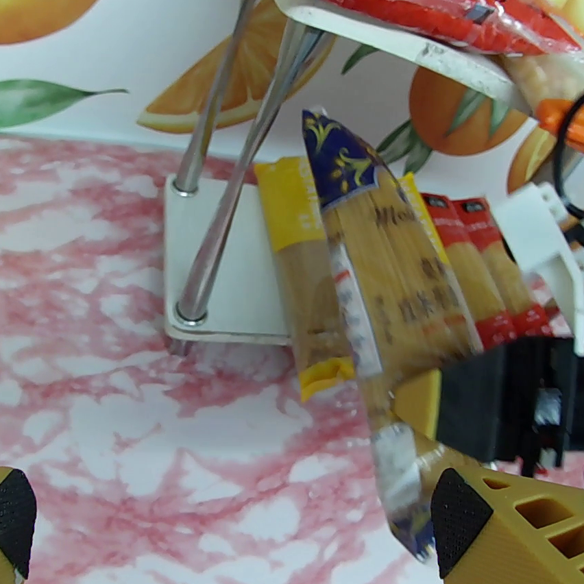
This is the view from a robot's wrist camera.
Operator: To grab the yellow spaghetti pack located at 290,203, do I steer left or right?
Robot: right
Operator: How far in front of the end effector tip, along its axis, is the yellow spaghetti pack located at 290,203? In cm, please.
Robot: 39.7 cm
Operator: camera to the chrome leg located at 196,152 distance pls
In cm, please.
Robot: 44.8 cm
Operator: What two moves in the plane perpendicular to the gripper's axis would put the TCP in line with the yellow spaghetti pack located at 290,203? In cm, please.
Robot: right 8.5 cm and down 7.1 cm
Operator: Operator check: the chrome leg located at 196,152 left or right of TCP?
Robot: left
